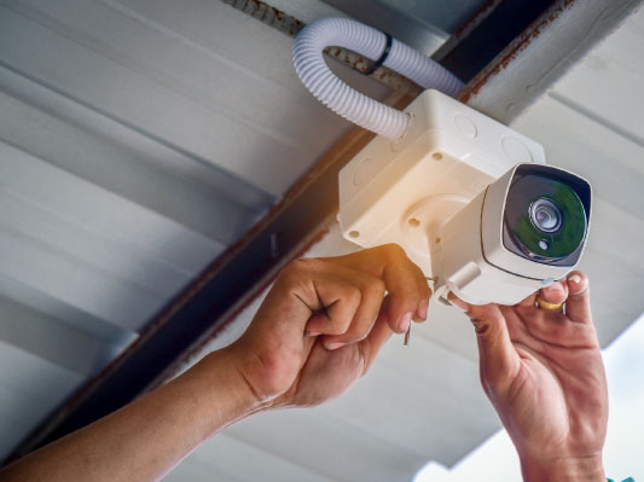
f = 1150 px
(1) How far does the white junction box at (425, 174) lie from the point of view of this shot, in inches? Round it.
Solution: Approximately 33 in
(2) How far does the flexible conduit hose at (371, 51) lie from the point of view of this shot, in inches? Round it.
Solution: Approximately 35 in
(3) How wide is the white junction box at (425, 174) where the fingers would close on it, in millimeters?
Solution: Approximately 107 mm
